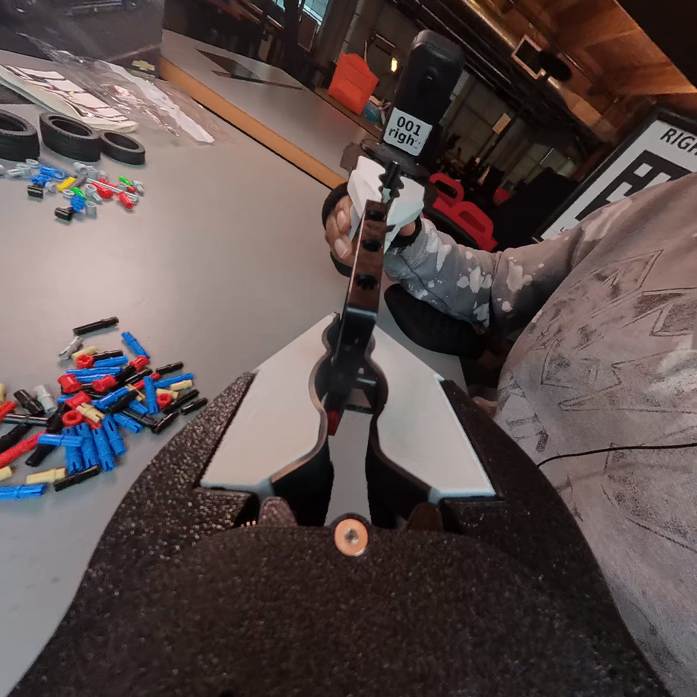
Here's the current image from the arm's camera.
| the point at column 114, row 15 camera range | 41.8 cm |
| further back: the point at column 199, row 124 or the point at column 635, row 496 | the point at column 199, row 124 |
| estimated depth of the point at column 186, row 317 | 23.3 cm |
